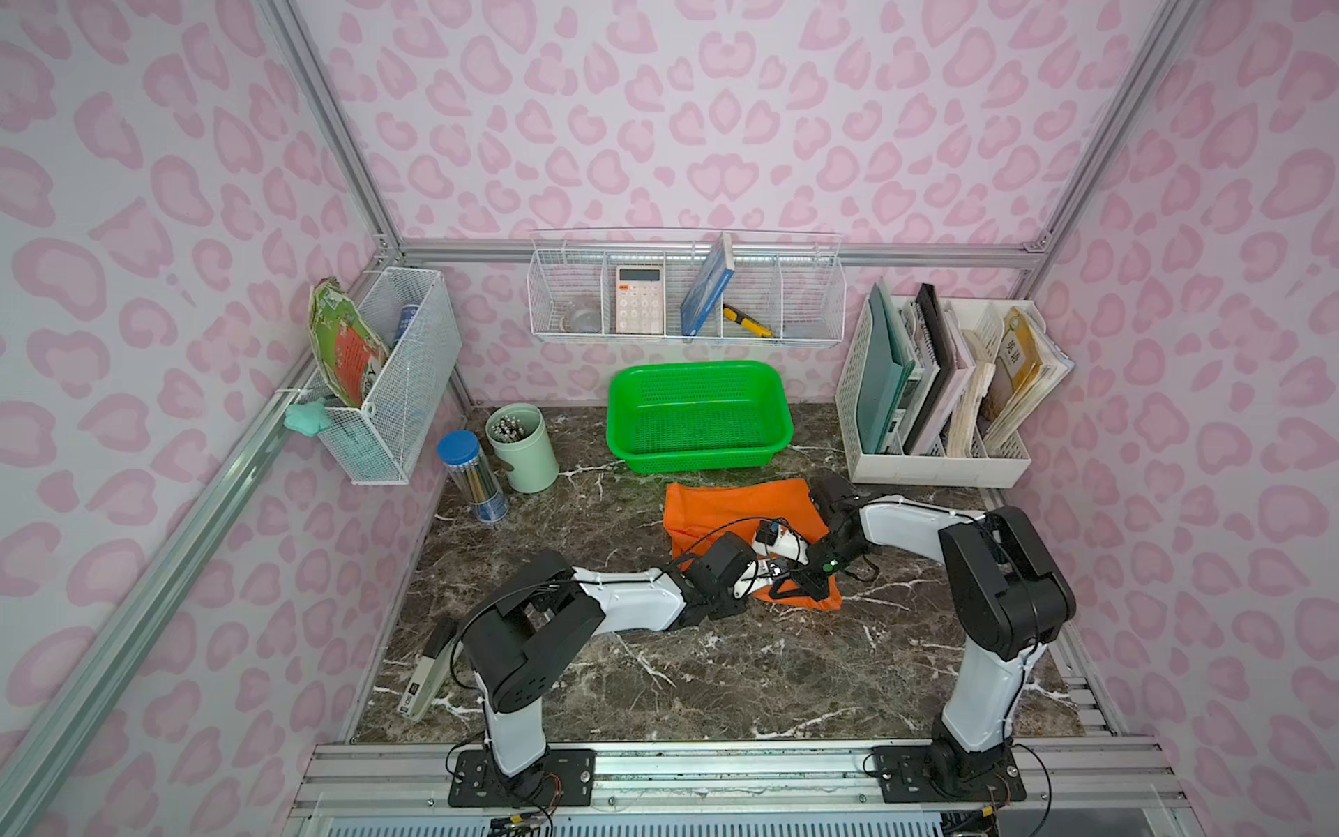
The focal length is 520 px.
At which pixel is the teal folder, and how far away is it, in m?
(887, 375), 0.882 m
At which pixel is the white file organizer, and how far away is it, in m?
(902, 388), 0.883 m
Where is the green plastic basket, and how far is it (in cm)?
(672, 416), 120.8 cm
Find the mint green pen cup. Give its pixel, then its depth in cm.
(519, 429), 95.4 cm
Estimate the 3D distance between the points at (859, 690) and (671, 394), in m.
0.710
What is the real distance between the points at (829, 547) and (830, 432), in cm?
41.5
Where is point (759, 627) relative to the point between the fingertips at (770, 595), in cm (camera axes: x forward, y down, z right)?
-1.4, 5.1, -2.1
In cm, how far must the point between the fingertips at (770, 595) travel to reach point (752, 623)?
5.7
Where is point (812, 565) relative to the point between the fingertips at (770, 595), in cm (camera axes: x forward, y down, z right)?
-7.3, -6.9, 5.5
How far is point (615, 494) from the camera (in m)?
1.074
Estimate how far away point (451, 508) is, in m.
1.054
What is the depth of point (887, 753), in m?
0.763
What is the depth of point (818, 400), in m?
1.255
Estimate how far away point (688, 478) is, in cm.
110.0
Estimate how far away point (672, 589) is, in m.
0.647
